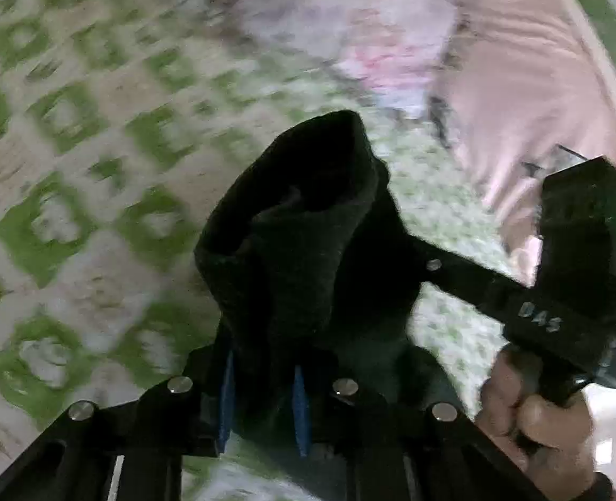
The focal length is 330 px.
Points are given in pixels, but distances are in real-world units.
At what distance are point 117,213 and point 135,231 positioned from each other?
0.013 meters

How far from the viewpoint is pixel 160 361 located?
138 millimetres

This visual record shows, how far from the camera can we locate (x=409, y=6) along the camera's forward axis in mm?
325

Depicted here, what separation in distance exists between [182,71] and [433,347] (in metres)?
0.358

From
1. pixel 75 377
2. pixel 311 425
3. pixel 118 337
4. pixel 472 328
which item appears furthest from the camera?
pixel 472 328

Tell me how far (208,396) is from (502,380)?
176 mm

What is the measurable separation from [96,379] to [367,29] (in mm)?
403

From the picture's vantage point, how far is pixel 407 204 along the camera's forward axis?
0.392m

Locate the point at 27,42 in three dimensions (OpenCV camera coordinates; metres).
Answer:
(-0.166, -0.129, 0.113)

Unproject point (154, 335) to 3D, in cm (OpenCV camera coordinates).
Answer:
(-7.2, 4.1, 14.0)

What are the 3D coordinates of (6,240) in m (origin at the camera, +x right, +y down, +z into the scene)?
(-0.130, -0.003, 0.097)

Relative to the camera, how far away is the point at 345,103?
1.202 ft

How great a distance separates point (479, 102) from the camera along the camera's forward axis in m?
0.480

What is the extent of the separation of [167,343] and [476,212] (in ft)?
1.861

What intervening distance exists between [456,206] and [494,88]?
225 mm

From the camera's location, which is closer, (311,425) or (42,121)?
(311,425)

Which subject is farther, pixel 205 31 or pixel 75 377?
pixel 205 31

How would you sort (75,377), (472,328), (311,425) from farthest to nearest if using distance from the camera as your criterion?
(472,328)
(75,377)
(311,425)

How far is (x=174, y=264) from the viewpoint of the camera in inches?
6.32

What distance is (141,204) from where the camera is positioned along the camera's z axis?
15.5 cm

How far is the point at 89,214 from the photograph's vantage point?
0.131 m

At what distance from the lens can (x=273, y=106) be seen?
272 mm
